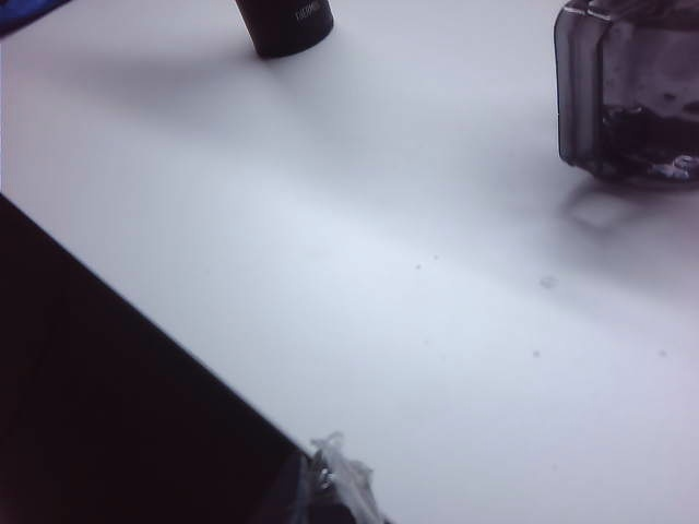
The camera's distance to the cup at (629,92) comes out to 7.2 inches.
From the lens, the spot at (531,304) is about 7.2 inches away.
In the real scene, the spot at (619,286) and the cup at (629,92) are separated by 2.8 inches, point to point.
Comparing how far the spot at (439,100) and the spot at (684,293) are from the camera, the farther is the spot at (439,100).
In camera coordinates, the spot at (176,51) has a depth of 16.9 inches.
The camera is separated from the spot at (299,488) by 3.2 inches.
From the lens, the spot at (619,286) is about 7.1 inches away.
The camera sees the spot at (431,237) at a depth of 8.6 inches.
